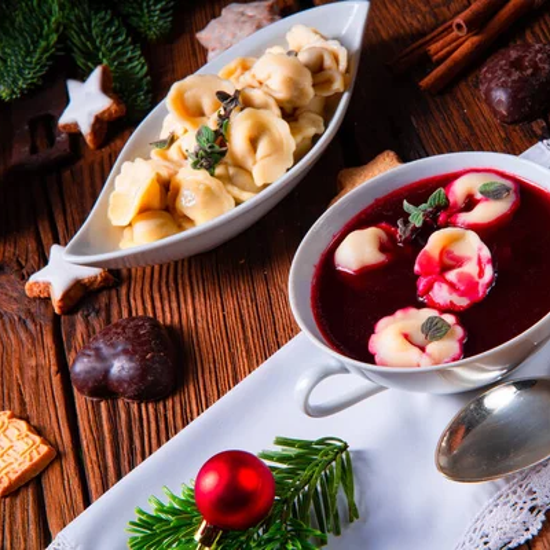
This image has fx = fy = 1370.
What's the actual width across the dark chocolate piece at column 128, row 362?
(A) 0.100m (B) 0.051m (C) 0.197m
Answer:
B
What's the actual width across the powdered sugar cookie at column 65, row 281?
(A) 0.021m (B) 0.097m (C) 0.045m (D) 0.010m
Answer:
C
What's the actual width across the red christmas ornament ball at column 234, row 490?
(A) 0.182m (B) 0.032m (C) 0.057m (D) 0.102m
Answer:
B
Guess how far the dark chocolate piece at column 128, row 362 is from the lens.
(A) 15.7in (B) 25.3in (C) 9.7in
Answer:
B
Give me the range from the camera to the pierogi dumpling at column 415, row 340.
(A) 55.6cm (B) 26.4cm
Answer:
A
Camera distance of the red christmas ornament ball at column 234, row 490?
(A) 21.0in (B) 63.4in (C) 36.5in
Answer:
A
